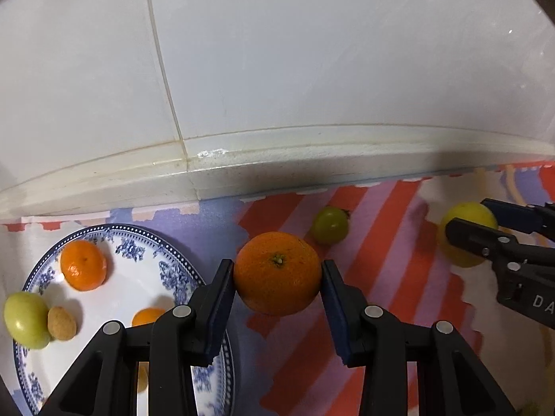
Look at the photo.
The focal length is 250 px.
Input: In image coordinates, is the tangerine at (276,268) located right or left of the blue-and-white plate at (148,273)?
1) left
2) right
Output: 2
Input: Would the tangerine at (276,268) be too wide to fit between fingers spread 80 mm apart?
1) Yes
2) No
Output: 2
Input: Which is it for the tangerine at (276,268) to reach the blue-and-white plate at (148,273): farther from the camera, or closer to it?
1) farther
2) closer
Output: 1
